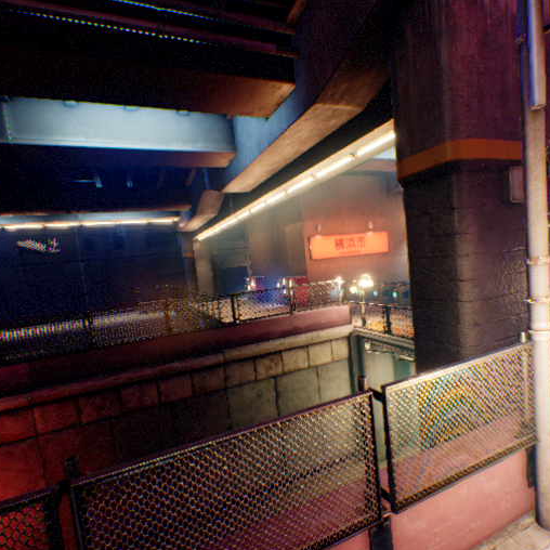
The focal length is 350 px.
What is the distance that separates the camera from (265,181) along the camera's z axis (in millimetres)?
15423

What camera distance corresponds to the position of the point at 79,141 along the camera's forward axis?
39.8 ft

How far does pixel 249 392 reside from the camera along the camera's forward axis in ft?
44.9

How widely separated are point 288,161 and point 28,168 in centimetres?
1484

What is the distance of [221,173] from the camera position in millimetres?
16478

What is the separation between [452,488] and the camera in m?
3.47

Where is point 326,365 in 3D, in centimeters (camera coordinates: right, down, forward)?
(231, 402, 1500)

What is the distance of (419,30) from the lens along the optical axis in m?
5.95

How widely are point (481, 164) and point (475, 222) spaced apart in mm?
969

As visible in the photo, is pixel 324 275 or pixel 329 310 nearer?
pixel 329 310

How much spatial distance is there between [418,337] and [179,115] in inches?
452

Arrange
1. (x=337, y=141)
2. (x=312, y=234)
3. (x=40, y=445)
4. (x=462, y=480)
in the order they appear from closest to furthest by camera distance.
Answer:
(x=462, y=480)
(x=337, y=141)
(x=40, y=445)
(x=312, y=234)

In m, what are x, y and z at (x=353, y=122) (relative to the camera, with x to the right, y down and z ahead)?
(2.11, -4.01, 9.31)

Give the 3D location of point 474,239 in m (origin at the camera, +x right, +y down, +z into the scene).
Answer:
(3.41, -0.59, 5.73)

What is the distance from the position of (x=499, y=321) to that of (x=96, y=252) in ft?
146

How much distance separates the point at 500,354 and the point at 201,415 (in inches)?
460

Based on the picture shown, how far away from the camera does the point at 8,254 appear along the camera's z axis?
38313 millimetres

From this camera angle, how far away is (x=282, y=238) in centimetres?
2716

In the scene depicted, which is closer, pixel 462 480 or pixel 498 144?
pixel 462 480

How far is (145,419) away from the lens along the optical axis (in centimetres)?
1227

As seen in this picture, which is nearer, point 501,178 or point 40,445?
point 501,178

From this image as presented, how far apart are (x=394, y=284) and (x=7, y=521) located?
799 inches

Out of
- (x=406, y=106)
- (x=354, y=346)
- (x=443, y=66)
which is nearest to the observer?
(x=443, y=66)
